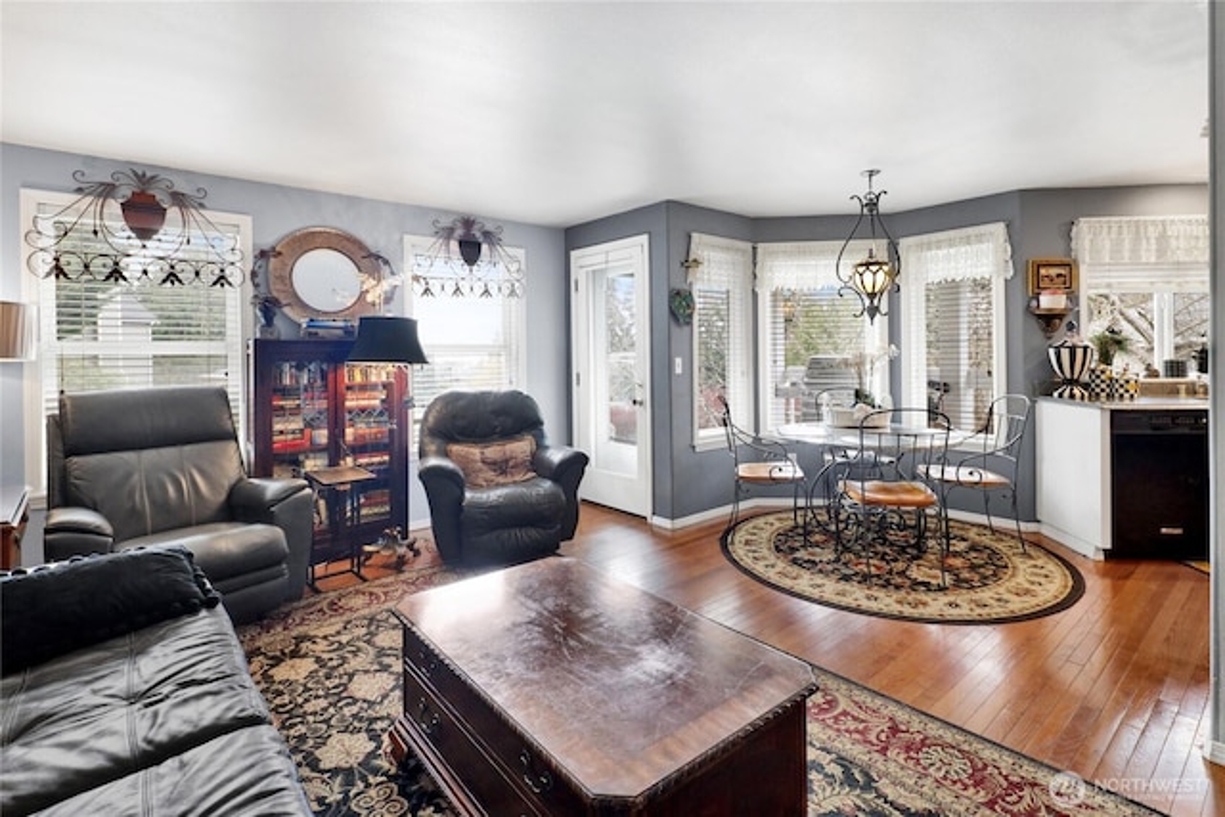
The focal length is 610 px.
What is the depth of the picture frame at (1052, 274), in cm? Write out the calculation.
Endpoints: (1028, 275), (1075, 275)
Actual size ≈ 33.0 cm
Apparent size = 1075 − 1028 = 47 px
Distance = focal length × actual size ÷ apparent size = 610 × 33.0 ÷ 47 = 428.3 cm
